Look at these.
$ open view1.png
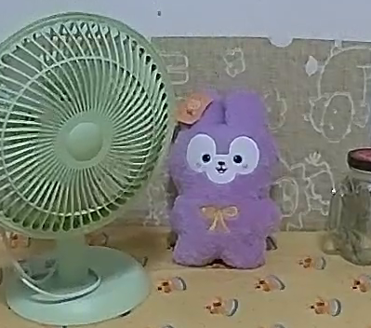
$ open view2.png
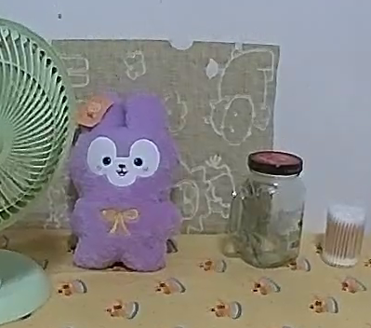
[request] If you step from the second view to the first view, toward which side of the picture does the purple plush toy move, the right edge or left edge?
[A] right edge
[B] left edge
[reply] [A]
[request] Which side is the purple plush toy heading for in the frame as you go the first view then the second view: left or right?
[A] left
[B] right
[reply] [A]
